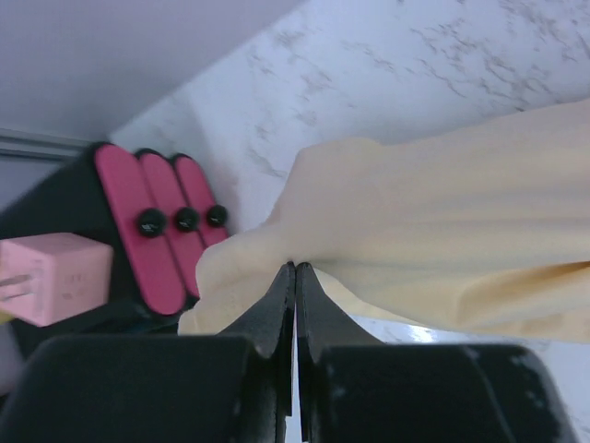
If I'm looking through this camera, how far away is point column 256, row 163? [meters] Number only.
0.477
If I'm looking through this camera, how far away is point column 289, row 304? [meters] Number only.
0.100
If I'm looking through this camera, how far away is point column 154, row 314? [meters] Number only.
0.336
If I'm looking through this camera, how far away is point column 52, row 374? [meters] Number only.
0.032
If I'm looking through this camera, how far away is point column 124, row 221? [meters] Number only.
0.341
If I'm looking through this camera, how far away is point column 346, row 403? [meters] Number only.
0.031
